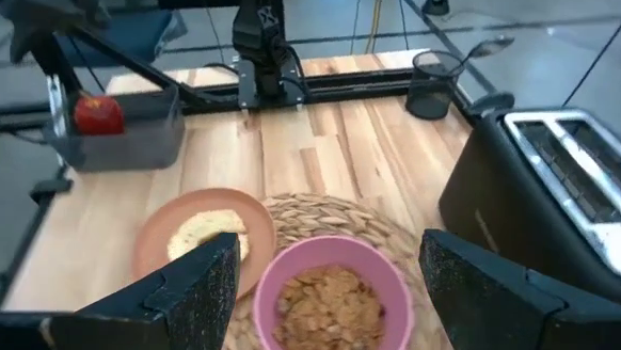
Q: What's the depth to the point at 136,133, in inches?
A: I'd estimate 21 inches.
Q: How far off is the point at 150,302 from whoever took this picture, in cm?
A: Its depth is about 6 centimeters.
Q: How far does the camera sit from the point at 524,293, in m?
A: It's 0.07 meters away.
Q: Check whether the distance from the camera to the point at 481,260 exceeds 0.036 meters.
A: Yes
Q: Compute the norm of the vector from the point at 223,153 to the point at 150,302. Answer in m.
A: The distance is about 0.57 meters.
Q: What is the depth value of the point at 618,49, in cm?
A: Estimated at 251 centimeters.
